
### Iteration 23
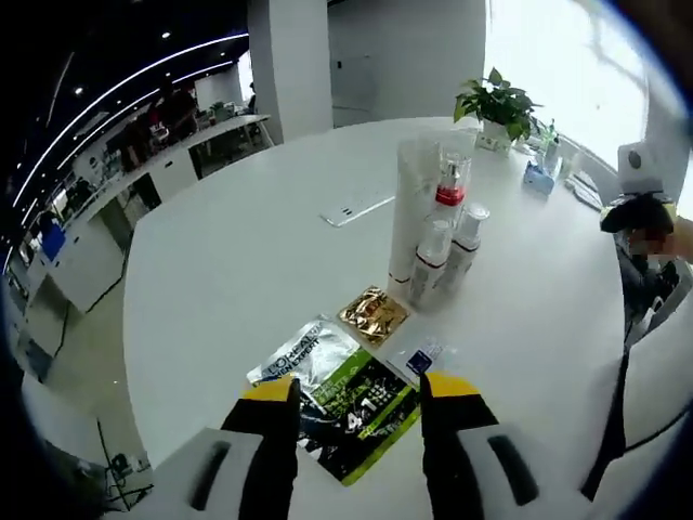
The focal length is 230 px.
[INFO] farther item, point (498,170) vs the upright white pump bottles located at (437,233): point (498,170)

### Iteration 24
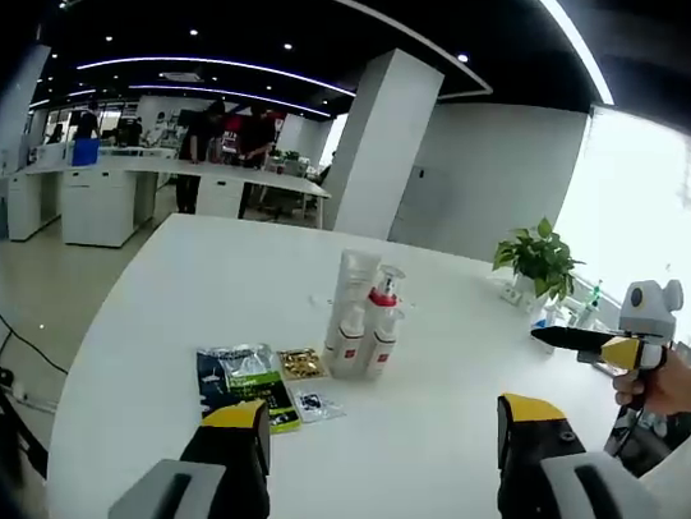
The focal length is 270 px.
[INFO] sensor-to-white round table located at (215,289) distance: 51.0 cm
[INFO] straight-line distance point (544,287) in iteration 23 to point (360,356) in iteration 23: 31.3 cm
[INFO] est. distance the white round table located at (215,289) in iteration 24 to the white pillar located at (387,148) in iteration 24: 256.1 cm
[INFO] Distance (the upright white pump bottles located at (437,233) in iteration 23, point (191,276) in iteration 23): 38.2 cm
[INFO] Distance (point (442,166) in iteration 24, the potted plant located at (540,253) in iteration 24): 275.8 cm
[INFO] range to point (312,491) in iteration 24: 19.8 cm
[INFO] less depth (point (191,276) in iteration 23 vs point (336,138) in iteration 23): point (191,276) in iteration 23
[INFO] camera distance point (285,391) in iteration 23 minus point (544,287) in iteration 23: -19.3 cm
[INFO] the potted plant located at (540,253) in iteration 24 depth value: 82.3 cm
